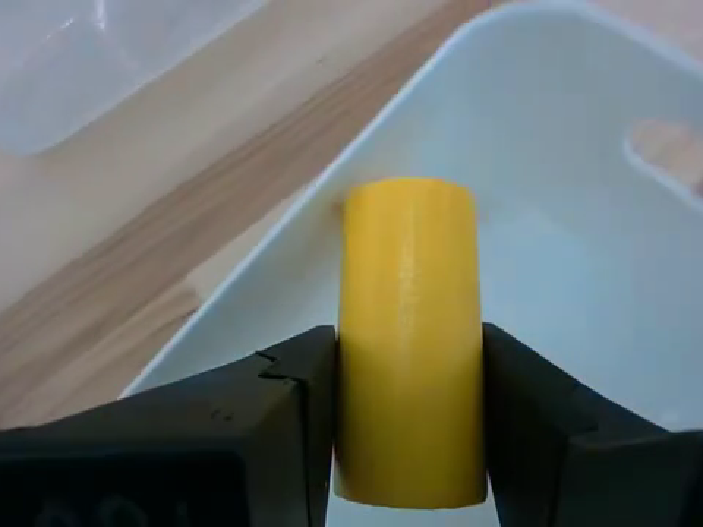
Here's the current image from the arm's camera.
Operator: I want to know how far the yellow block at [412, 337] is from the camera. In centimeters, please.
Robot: 8.8 centimeters.
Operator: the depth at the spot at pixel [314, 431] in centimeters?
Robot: 7.5 centimeters.
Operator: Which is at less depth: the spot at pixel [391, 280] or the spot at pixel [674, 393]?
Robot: The spot at pixel [391, 280].
